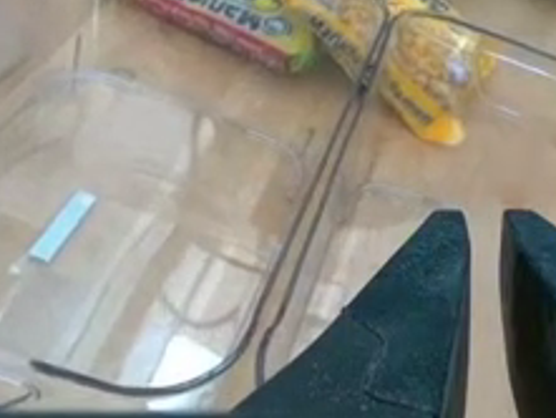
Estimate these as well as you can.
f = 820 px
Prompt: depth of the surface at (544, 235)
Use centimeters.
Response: Roughly 9.4 cm

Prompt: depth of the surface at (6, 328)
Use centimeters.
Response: Roughly 34.5 cm

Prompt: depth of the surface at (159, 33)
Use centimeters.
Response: Roughly 50.3 cm

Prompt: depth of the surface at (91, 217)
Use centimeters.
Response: Roughly 39.4 cm

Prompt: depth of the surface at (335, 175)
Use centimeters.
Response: Roughly 44.5 cm

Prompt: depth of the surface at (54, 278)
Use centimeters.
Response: Roughly 36.6 cm

